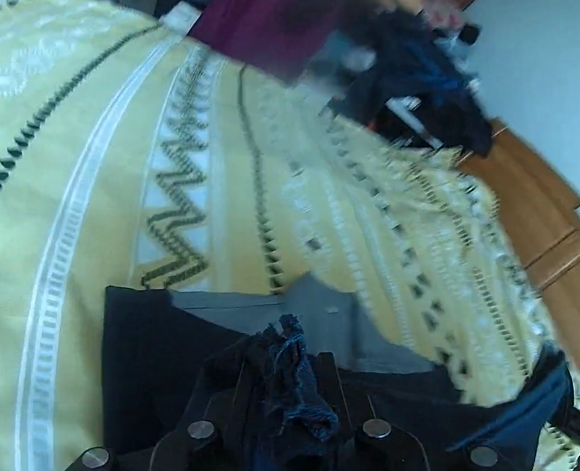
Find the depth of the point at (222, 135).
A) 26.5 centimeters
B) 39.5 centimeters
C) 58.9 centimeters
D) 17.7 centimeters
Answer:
C
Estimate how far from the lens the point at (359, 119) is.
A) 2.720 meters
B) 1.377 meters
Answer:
B
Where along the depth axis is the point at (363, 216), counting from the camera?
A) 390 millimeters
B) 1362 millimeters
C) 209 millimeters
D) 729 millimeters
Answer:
D
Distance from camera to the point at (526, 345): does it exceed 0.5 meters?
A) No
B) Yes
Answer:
B
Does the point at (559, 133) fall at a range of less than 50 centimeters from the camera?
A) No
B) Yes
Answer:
A
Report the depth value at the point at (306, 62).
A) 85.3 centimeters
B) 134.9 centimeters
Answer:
B
